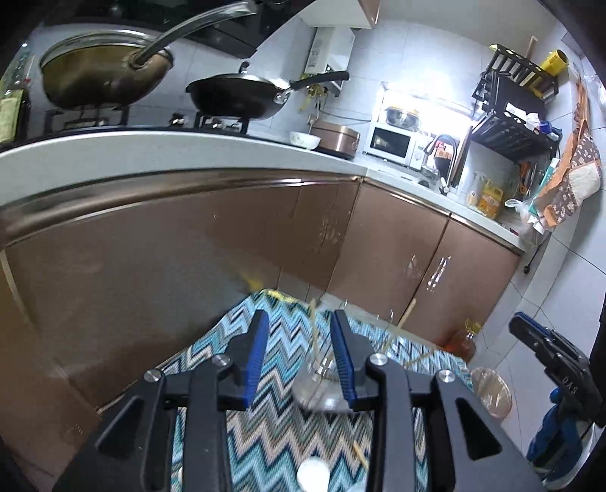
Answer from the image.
1. Is the distance from the camera to the spot at pixel column 362, row 290 greater than the distance to the spot at pixel column 194, row 361?
a) No b) Yes
b)
2. For this image, is the camera closer to the spot at pixel column 192, row 337 or not, when compared with the spot at pixel column 391, row 283?
a) Yes b) No
a)
3. In the actual world, the spot at pixel column 391, row 283 is how far from the spot at pixel column 192, row 337?
a) 2368 millimeters b) 1517 millimeters c) 623 millimeters d) 972 millimeters
d)
4. For this image, determine the depth of the spot at pixel column 386, row 133.
a) 1342 millimeters b) 1897 millimeters
a)
5. If I'm looking through this camera, how far away is the spot at pixel column 357, row 215?
a) 233 millimeters b) 390 millimeters c) 1093 millimeters d) 653 millimeters
c)
6. Please tell me the depth of the spot at pixel column 422, row 108 as seen from the camera.
a) 2352 millimeters b) 1215 millimeters
b)
7. Can you measure the spot at pixel column 357, row 215 to the spot at pixel column 386, row 133?
a) 376 millimeters b) 743 millimeters
b)
